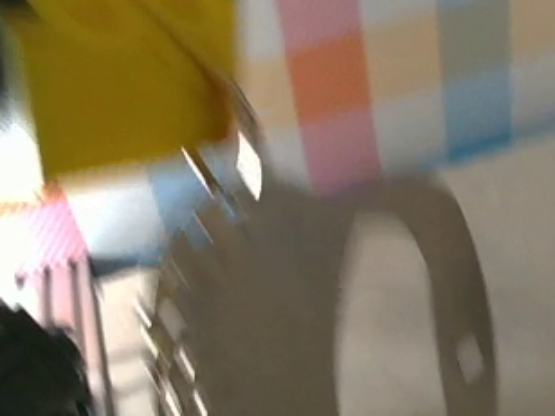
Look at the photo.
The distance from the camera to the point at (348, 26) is 75 centimetres.
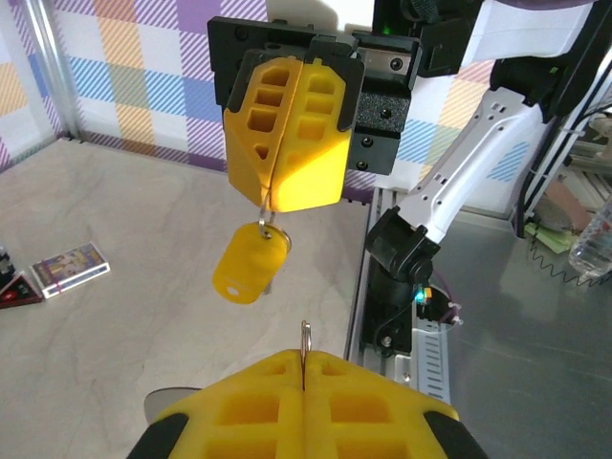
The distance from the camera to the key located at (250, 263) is 14 centimetres.
